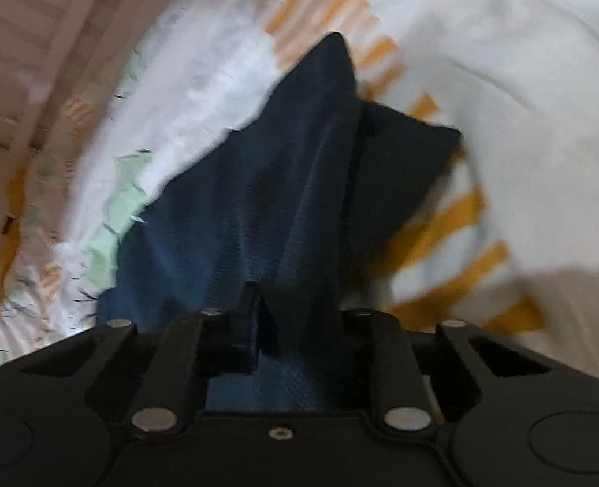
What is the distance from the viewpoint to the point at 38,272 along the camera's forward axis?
3.034 feet

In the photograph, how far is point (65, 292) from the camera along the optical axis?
717 mm

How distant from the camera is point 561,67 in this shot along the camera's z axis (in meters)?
0.128

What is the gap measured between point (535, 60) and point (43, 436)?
0.184m

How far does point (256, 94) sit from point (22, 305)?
0.899 metres

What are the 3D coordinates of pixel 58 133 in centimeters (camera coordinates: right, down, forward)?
(-78.6, -34.0, 121.0)

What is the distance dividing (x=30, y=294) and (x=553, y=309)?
1.086 meters

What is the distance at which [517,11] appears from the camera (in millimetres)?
148

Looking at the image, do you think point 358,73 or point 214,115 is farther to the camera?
point 214,115

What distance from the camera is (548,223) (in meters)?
0.123

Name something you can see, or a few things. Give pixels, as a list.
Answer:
- garment [278, 190]

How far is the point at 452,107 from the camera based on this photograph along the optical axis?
0.170 meters

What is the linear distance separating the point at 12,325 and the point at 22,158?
80.1 centimetres

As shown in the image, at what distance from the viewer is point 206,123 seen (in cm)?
41.0

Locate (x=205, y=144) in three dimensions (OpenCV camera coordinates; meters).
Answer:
(-0.089, -0.094, 0.397)

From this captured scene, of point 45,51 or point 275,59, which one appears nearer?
point 275,59

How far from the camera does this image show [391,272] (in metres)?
0.169

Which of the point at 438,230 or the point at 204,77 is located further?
the point at 204,77
